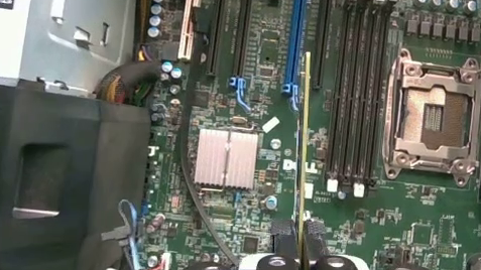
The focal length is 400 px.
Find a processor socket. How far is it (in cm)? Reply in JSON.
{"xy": [433, 112], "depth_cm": 31.4}
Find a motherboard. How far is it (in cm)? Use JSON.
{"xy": [422, 137], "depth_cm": 31.0}
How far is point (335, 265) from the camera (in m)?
0.11
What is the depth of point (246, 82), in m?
0.31
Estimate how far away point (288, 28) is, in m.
0.32
